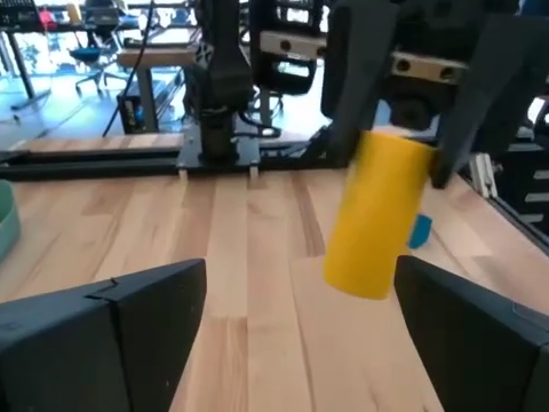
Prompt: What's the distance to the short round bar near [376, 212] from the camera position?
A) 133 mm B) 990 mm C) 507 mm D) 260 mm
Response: A

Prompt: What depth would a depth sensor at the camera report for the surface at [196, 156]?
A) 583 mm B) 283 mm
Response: A

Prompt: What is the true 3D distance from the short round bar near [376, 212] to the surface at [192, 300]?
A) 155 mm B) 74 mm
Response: B

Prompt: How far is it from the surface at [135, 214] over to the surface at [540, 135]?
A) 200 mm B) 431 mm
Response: B

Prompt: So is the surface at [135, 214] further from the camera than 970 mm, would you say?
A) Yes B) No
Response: B

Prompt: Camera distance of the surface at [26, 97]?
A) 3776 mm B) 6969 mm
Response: A

